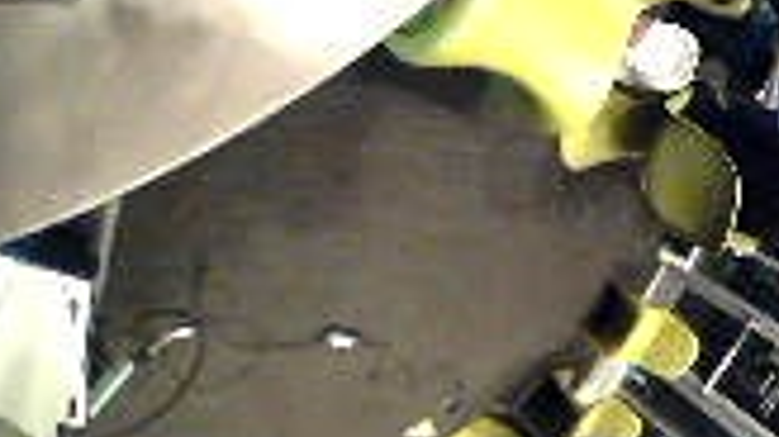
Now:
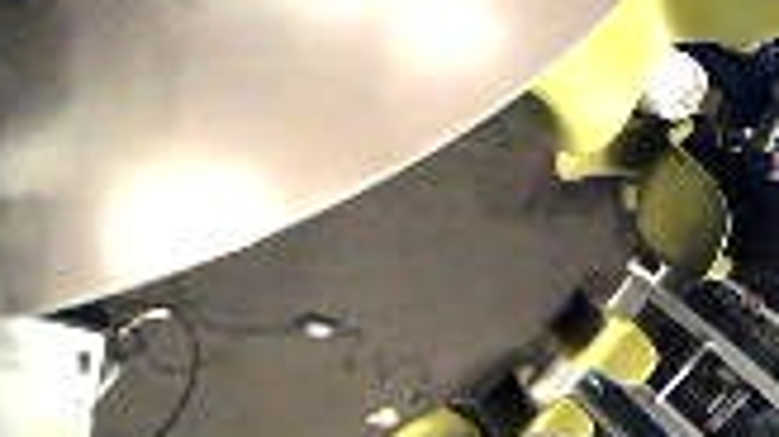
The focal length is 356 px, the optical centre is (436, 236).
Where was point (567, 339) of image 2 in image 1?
[604, 336]
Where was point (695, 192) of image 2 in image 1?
[698, 156]
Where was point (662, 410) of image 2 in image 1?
[711, 400]
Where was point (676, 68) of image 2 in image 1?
[663, 39]
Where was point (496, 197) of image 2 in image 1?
[509, 198]
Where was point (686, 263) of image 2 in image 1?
[703, 233]
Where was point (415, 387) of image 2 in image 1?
[452, 396]
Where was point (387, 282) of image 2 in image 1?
[405, 288]
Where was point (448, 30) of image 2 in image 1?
out of view
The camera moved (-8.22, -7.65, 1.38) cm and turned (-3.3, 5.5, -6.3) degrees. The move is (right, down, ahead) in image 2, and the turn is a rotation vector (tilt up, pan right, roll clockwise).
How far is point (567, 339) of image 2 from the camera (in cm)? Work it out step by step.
In image 1: (604, 336)
Lens distortion: too large to triangulate
Depth by eye: about 254.0 cm
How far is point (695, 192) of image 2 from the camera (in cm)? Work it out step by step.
In image 1: (698, 156)
Lens distortion: too large to triangulate
Depth by eye: about 103.3 cm
